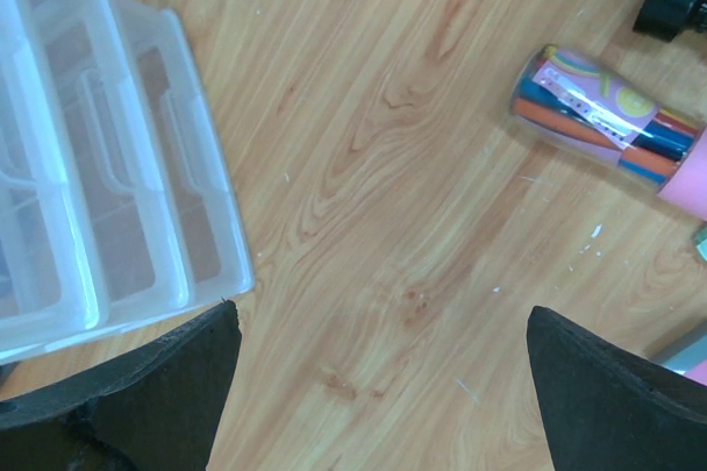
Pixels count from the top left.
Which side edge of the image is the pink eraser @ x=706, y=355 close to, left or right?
right
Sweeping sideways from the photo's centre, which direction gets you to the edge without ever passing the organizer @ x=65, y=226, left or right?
right
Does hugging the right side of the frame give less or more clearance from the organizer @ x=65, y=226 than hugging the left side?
more
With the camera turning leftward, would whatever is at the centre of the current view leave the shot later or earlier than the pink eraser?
later
